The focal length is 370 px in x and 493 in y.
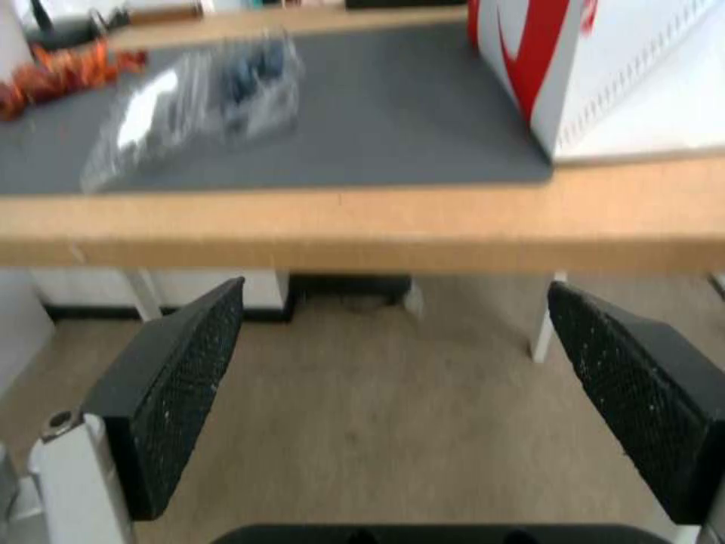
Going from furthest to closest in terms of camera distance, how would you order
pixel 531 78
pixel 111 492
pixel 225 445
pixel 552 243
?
pixel 225 445 > pixel 531 78 > pixel 552 243 > pixel 111 492

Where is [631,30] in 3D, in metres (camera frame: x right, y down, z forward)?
(0.163, -0.112, 0.221)

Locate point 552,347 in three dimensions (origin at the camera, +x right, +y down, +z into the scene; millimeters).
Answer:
(568, 166, 1108)

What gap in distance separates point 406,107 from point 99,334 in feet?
4.65

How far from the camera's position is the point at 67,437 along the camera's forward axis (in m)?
0.06

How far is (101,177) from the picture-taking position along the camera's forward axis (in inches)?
12.76

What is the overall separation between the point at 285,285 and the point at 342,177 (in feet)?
3.27

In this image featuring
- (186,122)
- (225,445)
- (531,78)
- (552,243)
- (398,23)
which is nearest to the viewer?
(552,243)

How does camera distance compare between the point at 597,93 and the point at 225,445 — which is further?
the point at 225,445

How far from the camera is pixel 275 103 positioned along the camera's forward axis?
39.6 cm

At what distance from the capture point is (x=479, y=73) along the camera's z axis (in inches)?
15.84

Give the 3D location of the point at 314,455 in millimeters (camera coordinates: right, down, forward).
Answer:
(-131, 353, 951)

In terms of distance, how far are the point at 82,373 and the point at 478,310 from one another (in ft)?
4.38

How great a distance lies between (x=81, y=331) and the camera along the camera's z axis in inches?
52.55

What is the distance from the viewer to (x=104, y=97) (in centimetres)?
47.7

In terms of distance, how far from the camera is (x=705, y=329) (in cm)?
112.6

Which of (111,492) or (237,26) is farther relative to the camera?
(237,26)

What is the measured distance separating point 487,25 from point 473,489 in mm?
774

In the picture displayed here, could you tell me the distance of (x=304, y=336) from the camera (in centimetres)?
121.2

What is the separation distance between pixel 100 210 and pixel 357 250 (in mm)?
215

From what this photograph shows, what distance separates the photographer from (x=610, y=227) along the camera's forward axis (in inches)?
8.68

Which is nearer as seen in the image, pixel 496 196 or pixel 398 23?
pixel 496 196

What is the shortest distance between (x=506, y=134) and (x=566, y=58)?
0.07 m
